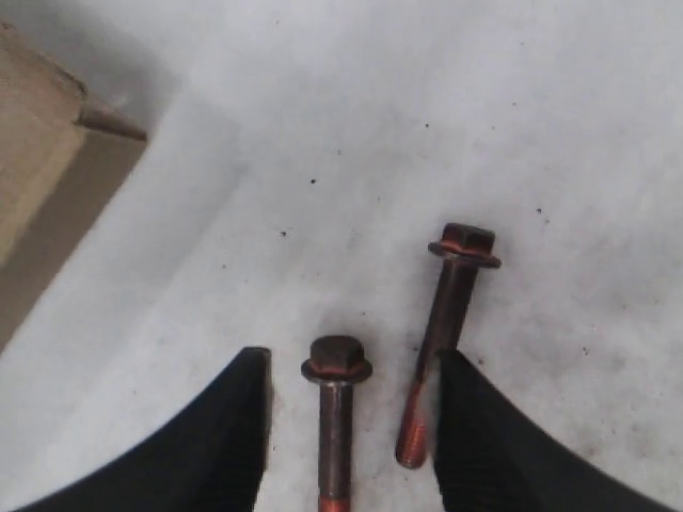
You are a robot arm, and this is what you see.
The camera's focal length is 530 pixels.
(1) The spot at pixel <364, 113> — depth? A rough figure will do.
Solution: 0.16 m
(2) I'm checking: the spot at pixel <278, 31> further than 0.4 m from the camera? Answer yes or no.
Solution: no
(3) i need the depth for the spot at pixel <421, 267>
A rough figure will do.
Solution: 0.16 m
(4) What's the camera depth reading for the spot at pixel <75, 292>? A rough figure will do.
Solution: 0.16 m
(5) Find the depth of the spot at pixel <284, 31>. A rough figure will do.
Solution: 0.16 m
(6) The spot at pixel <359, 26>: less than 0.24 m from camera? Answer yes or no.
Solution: yes
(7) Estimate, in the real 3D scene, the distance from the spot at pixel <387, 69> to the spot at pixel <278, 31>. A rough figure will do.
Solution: 0.03 m
